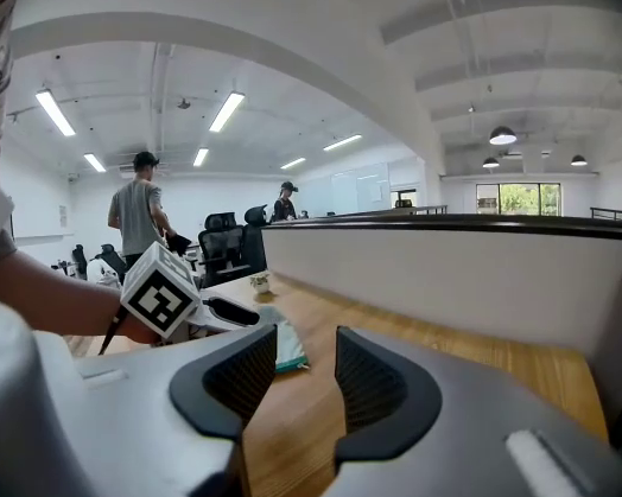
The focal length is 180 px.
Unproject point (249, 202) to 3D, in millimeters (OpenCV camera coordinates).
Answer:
(-2108, -1592, 5863)

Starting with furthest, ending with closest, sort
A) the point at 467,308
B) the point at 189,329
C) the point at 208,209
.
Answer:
the point at 208,209 > the point at 467,308 > the point at 189,329

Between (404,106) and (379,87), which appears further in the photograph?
(404,106)

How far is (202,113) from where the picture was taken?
297.6 centimetres

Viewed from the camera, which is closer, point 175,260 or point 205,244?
point 175,260

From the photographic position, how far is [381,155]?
471.2 centimetres

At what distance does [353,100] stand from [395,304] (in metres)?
1.944

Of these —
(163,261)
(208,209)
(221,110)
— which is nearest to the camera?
(163,261)

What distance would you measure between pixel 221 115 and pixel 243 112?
4.809 ft

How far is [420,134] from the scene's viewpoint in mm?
2947

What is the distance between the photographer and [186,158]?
4362mm

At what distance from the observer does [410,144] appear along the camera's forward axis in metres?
2.804

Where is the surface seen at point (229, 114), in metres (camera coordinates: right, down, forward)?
(-1.306, -2.154, 2.307)

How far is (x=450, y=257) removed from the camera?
1.154 feet

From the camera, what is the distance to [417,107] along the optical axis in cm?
280.5

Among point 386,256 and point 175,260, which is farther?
point 386,256

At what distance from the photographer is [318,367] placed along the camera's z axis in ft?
1.057

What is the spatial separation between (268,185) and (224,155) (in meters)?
1.830

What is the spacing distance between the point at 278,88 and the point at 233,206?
12.578 feet

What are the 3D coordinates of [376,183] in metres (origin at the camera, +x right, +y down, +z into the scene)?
(1.966, -1.934, 4.967)

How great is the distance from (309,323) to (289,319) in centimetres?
6.4

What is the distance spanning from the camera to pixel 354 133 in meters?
4.906

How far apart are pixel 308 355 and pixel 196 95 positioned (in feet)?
14.197
